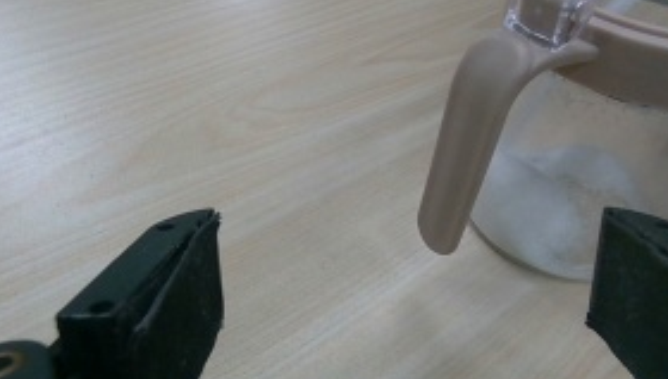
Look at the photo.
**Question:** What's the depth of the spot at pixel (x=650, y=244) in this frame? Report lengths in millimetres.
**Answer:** Looking through the camera, the spot at pixel (x=650, y=244) is about 79 millimetres away.

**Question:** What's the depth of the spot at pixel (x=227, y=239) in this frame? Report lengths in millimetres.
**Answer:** Looking through the camera, the spot at pixel (x=227, y=239) is about 193 millimetres away.

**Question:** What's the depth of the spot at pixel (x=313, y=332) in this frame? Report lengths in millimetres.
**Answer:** Looking through the camera, the spot at pixel (x=313, y=332) is about 166 millimetres away.

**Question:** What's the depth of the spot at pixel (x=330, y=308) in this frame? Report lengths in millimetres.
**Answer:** Looking through the camera, the spot at pixel (x=330, y=308) is about 173 millimetres away.

